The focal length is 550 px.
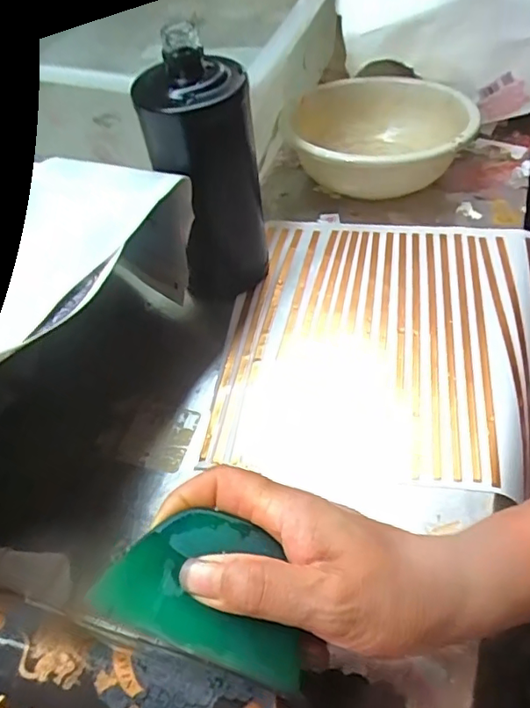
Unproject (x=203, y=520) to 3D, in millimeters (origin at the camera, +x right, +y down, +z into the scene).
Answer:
(-27, 74, 242)

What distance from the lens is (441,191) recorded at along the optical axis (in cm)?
56.2

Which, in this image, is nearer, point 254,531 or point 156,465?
point 254,531

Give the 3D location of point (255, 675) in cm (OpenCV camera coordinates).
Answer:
(-0.3, 12.0, 20.3)

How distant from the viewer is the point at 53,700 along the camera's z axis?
16.6 cm

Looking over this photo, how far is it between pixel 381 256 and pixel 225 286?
14.4 centimetres

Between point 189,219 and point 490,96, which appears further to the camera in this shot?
point 490,96

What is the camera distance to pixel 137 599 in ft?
0.711

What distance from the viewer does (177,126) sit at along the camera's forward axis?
35.1cm

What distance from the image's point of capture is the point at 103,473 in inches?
16.07

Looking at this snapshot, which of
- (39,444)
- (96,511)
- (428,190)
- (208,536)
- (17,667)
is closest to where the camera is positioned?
(17,667)

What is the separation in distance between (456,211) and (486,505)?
1.037 feet

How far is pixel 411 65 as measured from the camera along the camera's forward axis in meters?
0.583

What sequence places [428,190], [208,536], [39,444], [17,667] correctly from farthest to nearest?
1. [428,190]
2. [39,444]
3. [208,536]
4. [17,667]

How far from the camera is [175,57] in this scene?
34.3 cm

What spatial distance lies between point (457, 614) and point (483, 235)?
37.6cm

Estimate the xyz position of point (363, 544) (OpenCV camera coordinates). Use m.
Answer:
(0.040, 0.076, 0.219)

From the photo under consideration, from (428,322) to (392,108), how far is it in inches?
12.46

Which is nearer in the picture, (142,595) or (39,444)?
(142,595)

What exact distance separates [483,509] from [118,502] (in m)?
0.239

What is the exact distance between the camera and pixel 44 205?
39.4cm

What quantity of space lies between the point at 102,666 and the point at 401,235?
1.402 ft

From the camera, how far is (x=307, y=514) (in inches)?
9.05
